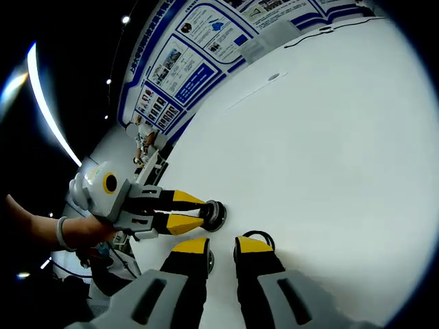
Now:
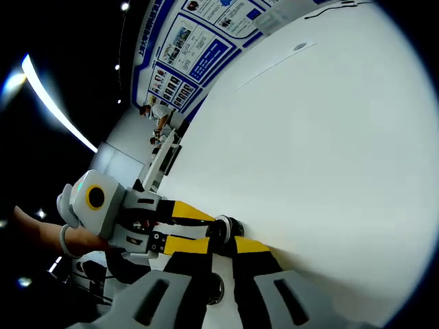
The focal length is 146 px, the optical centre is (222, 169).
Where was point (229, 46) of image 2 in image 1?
[215, 71]
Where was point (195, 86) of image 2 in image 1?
[179, 108]
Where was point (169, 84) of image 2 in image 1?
[155, 105]
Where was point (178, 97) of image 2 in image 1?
[163, 119]
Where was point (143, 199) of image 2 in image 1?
[146, 190]
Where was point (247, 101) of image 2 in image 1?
[228, 124]
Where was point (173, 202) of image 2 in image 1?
[173, 191]
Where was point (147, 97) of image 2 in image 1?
[132, 116]
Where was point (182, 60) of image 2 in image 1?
[169, 82]
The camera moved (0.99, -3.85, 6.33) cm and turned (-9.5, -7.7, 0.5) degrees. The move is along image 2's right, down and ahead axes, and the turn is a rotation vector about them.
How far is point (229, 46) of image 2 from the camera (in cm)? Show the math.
Match in image 1: (215, 71)
Lens distortion: too large to triangulate
Depth ≈ 158.6 cm
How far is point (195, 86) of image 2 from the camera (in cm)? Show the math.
Match in image 1: (179, 108)
Lens distortion: too large to triangulate
Depth ≈ 256.4 cm
